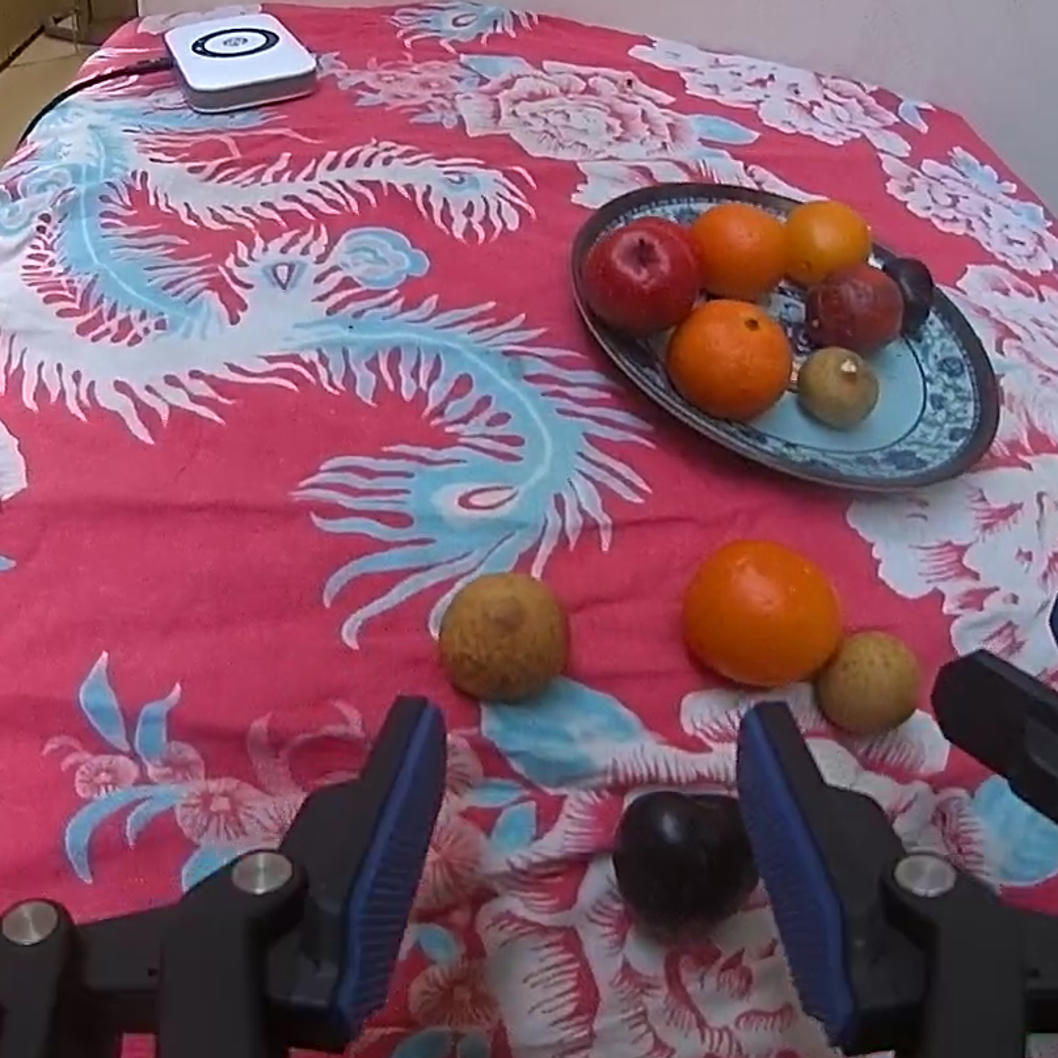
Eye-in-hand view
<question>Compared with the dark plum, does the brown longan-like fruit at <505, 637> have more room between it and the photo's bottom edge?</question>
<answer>Yes.</answer>
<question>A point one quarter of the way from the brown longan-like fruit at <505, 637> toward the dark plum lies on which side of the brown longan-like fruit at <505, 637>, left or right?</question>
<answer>Right.</answer>
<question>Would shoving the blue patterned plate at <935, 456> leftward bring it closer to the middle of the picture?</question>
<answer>Yes.</answer>
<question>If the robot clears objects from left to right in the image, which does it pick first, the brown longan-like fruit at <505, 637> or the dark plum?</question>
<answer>The brown longan-like fruit.</answer>
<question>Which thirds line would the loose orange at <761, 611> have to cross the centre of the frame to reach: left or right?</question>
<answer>Left.</answer>
